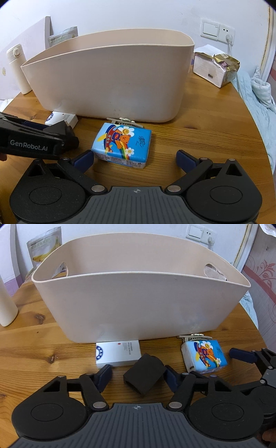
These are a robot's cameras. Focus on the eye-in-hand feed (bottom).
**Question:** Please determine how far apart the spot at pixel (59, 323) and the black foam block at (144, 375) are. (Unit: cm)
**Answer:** 11.4 cm

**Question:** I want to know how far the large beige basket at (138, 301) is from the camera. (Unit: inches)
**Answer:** 4.4 in

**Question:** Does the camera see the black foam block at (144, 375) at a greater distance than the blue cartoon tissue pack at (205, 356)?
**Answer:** no

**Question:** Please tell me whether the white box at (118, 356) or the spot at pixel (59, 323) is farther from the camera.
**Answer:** the white box at (118, 356)

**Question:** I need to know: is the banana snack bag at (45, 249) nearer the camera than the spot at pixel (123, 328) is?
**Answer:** no

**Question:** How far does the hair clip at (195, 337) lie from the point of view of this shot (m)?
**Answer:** 0.188 m

